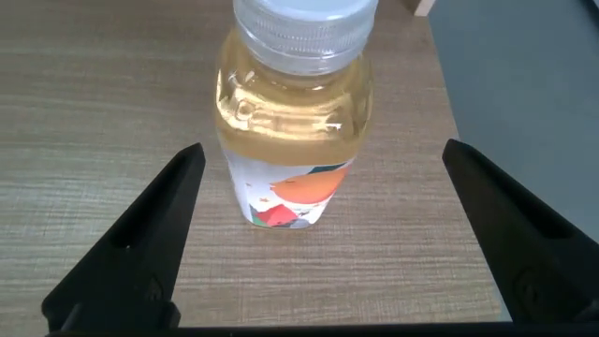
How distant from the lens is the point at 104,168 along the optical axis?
0.229m

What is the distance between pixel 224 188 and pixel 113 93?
127 millimetres

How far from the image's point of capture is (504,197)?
0.285 ft

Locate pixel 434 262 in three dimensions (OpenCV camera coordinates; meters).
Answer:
(0.103, 0.073, 0.230)

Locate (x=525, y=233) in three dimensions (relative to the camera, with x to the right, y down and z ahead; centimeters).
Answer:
(5.8, 1.7, 7.7)

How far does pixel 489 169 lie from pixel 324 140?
2.11 inches

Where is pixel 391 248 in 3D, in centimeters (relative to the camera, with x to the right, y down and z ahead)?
(7.1, 6.2, 23.0)

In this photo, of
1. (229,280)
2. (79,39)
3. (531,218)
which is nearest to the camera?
(531,218)

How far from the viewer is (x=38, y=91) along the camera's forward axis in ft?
0.817

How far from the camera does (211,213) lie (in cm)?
22.4

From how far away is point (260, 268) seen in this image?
0.701 ft

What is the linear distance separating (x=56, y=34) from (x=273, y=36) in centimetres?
29.8

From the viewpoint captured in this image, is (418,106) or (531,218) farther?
(418,106)

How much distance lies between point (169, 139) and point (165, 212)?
0.175 metres

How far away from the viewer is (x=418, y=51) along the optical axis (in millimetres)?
314

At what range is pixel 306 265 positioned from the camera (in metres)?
0.218

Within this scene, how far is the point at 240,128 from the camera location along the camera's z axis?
103 millimetres

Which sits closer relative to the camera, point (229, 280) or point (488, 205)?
point (488, 205)

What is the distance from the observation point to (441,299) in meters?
0.220

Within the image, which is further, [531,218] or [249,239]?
[249,239]

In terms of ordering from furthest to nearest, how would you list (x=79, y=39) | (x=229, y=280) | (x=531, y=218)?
(x=79, y=39) > (x=229, y=280) > (x=531, y=218)

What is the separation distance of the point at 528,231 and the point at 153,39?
0.309 meters
